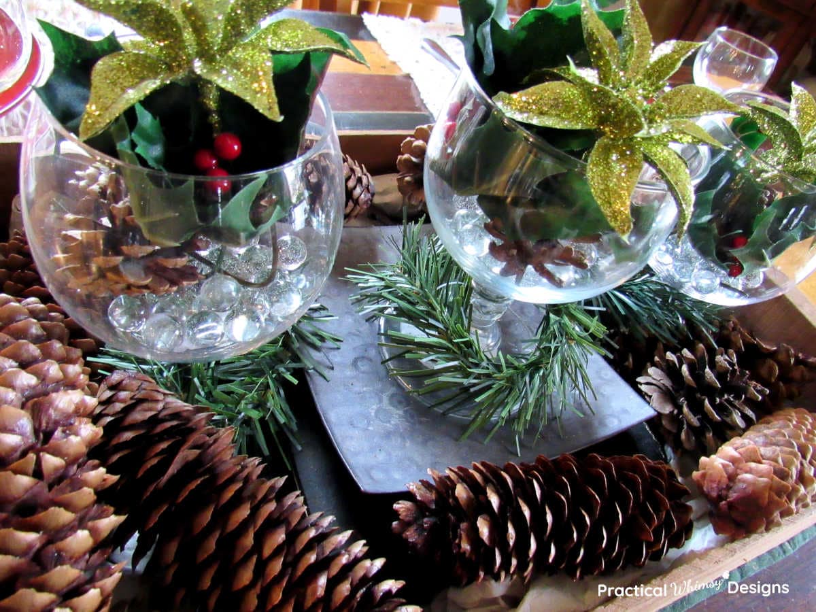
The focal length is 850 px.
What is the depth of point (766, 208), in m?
0.424
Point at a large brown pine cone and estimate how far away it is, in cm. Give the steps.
Position in the image: (544, 515)
Opposite edges: (392, 525), (689, 508)
Apparent size = √((689 - 392)² + (525 - 508)²) = 297 px
True size ≈ 12.4 cm
Distance from the camera = focal length × true size / apparent size = 850 × 12.4 / 297 = 35.5 cm
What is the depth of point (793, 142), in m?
0.412
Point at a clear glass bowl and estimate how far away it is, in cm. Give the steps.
Position in the image: (182, 242)
Opposite edges: (28, 232), (336, 249)
Apparent size = √((336 - 28)² + (249 - 232)²) = 308 px
True size ≈ 11.9 cm
Distance from the camera = focal length × true size / apparent size = 850 × 11.9 / 308 = 32.8 cm
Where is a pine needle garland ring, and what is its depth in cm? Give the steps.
Position in the image: (243, 380)
Opposite edges: (94, 360), (326, 372)
Apparent size = √((326 - 94)² + (372 - 360)²) = 232 px
True size ≈ 10.8 cm
Distance from the camera = focal length × true size / apparent size = 850 × 10.8 / 232 = 39.6 cm
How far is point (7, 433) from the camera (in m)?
0.285
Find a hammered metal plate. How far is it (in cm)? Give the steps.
Position in the image: (405, 420)
Opposite edges: (325, 364), (653, 415)
Apparent size = √((653 - 325)² + (415 - 364)²) = 332 px
True size ≈ 16.1 cm
Distance from the camera = focal length × true size / apparent size = 850 × 16.1 / 332 = 41.2 cm
